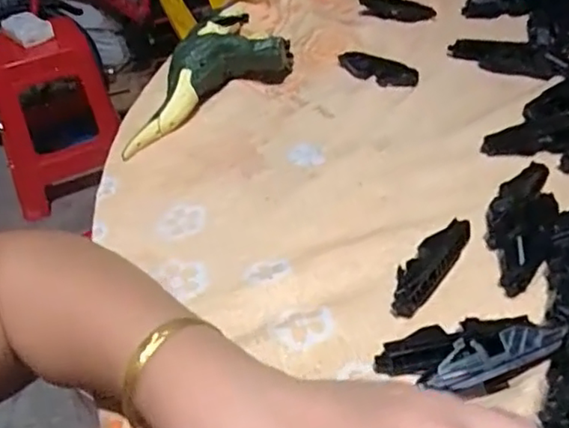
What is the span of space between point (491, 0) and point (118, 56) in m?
1.71

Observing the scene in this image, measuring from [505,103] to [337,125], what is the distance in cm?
13.8

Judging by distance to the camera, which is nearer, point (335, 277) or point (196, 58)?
point (335, 277)

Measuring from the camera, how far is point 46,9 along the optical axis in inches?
68.33

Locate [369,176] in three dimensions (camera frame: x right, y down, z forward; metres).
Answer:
(0.064, -0.029, 0.454)

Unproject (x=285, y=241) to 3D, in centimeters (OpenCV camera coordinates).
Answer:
(0.0, 1.8, 40.1)

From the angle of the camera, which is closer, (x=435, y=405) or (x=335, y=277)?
(x=435, y=405)

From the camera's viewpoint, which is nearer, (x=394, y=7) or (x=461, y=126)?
(x=461, y=126)

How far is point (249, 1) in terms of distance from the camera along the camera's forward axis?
74.2 centimetres

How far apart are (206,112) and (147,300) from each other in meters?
0.28

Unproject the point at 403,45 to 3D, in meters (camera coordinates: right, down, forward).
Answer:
(0.121, -0.172, 0.608)

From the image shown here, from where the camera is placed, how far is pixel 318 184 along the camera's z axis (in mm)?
448

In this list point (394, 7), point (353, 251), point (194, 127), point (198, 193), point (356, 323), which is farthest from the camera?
point (394, 7)

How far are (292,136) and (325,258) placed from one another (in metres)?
0.15

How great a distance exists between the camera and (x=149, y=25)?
2089mm

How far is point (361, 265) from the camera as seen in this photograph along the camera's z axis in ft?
1.25

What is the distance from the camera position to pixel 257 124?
51.7 cm

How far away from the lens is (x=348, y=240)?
396 millimetres

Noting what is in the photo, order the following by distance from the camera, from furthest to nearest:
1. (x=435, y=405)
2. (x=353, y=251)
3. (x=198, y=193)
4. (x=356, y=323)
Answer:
(x=198, y=193) > (x=353, y=251) > (x=356, y=323) > (x=435, y=405)

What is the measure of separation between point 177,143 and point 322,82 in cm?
16.1

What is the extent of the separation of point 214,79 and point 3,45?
43.41 inches

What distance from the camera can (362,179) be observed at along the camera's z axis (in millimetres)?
452

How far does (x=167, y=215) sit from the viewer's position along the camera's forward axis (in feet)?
1.42
